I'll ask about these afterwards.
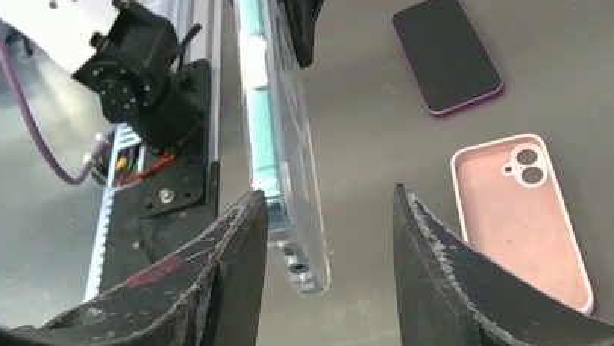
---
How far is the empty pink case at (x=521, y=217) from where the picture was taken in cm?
44.1
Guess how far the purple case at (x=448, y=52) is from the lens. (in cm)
56.2
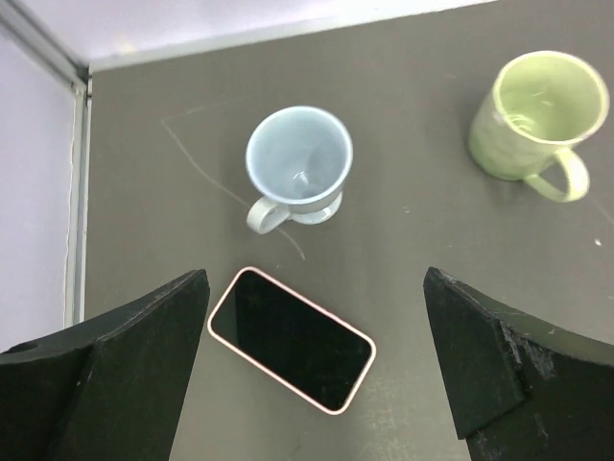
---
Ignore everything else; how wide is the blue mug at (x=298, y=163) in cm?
8.3
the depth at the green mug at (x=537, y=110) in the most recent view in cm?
35.2
